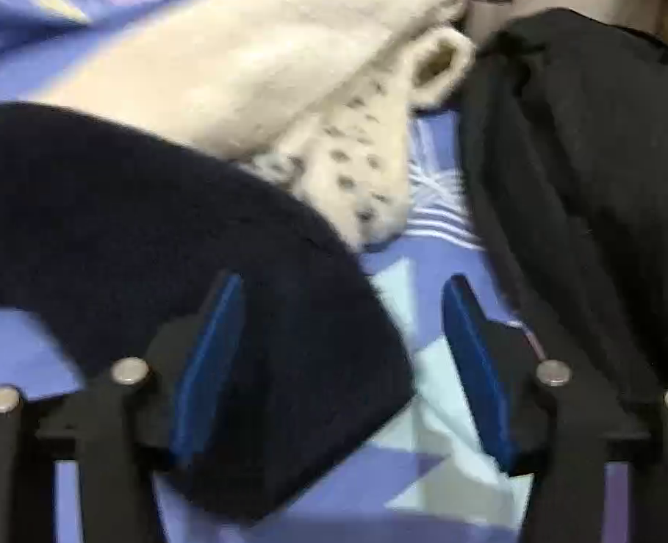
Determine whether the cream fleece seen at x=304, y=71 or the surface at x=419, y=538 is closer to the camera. surface at x=419, y=538
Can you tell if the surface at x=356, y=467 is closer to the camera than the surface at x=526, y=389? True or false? False
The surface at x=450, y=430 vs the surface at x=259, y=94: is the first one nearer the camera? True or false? True
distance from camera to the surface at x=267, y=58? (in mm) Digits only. 244
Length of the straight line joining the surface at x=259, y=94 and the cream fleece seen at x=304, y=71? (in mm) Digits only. 34
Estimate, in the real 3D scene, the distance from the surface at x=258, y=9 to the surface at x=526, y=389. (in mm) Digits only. 272
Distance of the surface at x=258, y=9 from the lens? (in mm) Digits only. 253
